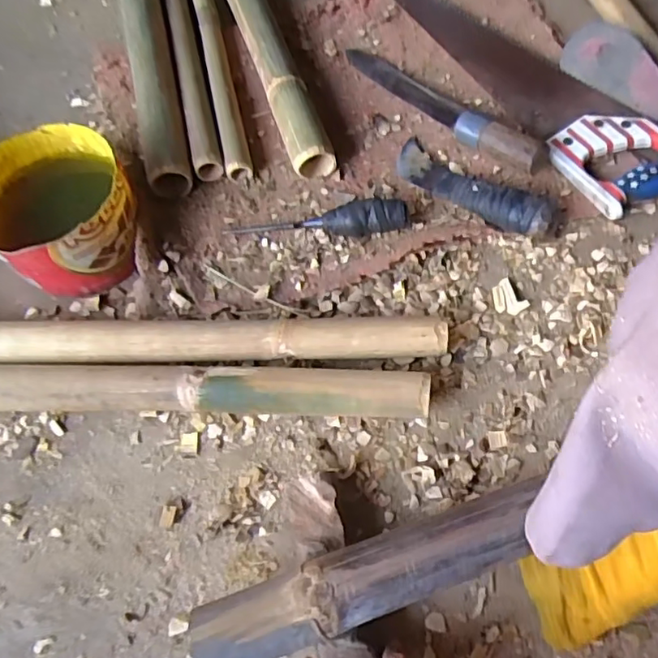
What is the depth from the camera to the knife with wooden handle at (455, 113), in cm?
71.1
